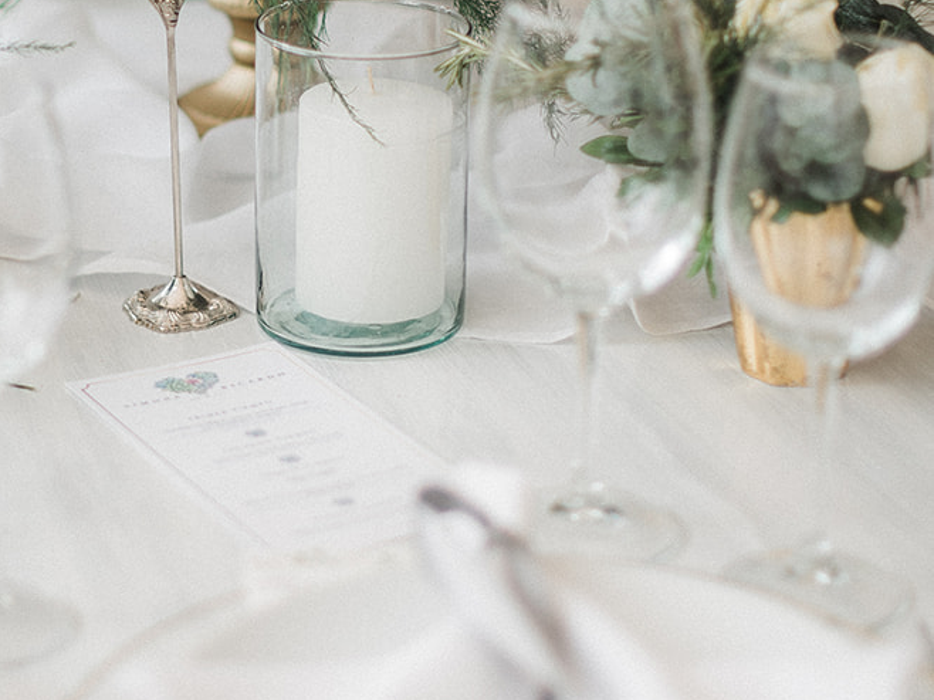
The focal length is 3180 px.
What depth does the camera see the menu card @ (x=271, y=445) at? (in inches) About 53.7 inches.
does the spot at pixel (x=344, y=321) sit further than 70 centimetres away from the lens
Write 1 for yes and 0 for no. 1
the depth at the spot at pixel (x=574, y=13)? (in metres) Roughly 1.322 metres.
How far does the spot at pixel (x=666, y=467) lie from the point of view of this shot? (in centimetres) It's about 134.0 centimetres away.
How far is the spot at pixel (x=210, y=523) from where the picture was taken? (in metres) It's 1.298 metres away.
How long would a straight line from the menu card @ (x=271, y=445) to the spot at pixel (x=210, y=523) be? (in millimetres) roughly 75 millimetres
